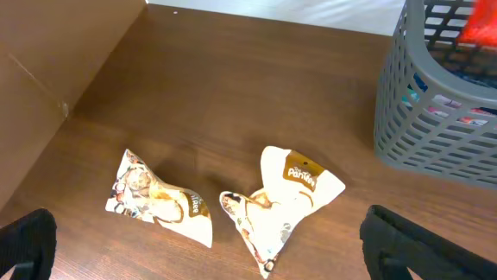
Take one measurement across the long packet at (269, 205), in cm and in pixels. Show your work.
Physical size ≈ 17.3 cm
Edges: (242, 236), (310, 160)
Size in the image = √((310 - 242)² + (236 - 160)²) = 102 px
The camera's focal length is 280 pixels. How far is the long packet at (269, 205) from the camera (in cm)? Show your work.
Depth = focal length × physical size / size in the image = 280 × 17.3 / 102 = 47.5 cm
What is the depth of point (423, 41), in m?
0.300
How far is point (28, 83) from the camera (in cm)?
56.2
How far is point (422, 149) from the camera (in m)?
0.401
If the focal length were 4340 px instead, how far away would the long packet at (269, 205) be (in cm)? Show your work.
Depth = focal length × physical size / size in the image = 4340 × 17.3 / 102 = 736.1 cm
